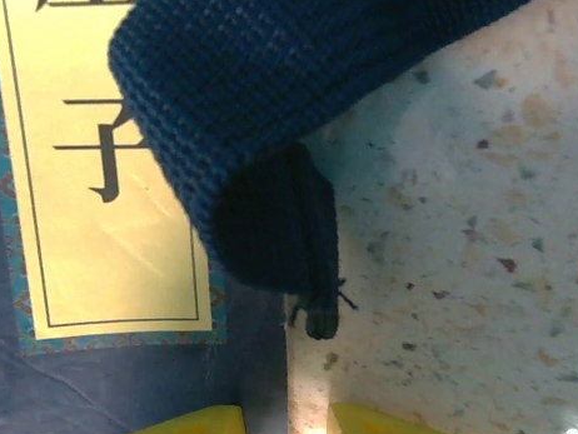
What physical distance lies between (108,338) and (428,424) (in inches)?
2.39

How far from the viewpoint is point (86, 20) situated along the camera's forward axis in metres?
0.077

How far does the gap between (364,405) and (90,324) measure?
53mm

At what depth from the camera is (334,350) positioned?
87mm

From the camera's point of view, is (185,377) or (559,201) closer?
(559,201)

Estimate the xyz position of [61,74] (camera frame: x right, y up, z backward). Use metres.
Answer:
(-0.038, 0.024, -0.080)

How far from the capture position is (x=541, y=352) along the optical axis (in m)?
0.073

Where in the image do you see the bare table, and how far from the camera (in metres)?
(498, 253), 0.071 metres

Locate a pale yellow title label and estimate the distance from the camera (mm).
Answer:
[99, 126], 83 mm

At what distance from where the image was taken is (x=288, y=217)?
0.208 ft

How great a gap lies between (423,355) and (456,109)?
4.0 centimetres

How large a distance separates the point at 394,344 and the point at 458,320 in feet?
0.038

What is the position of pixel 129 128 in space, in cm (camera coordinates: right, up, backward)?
(-2.7, 1.5, -8.3)

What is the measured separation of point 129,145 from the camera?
84 millimetres

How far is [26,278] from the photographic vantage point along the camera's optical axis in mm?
89

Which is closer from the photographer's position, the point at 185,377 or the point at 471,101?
the point at 471,101

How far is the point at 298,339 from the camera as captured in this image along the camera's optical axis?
0.291ft

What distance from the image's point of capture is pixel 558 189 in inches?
2.61

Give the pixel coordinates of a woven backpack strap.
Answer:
[285,78]
